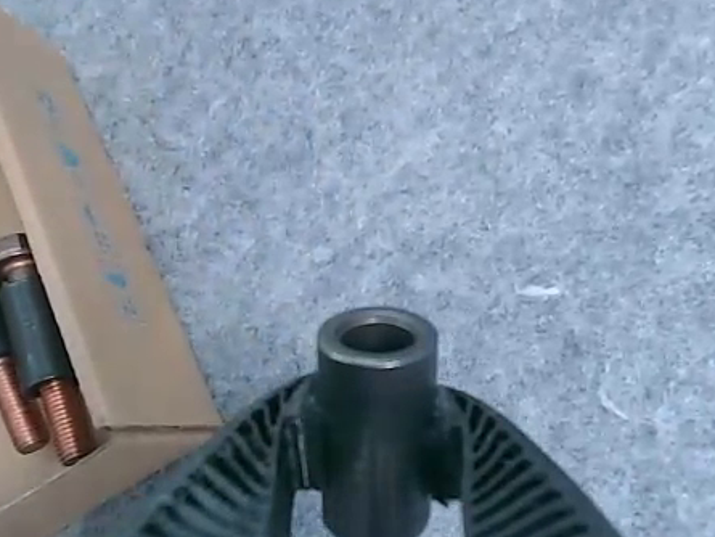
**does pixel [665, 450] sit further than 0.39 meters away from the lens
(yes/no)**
No

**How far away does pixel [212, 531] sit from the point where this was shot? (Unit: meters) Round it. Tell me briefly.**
From where the picture was taken, pixel [212, 531] is about 0.09 meters away.

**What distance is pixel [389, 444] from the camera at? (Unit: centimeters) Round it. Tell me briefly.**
In camera coordinates, pixel [389, 444] has a depth of 11 centimeters.

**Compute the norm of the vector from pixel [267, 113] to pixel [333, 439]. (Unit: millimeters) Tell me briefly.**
The distance of pixel [267, 113] from pixel [333, 439] is about 148 millimeters.

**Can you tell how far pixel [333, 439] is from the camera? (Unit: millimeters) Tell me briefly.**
Pixel [333, 439] is at a depth of 116 millimeters.

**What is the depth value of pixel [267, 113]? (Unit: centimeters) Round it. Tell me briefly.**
The estimated depth of pixel [267, 113] from the camera is 24 centimeters.

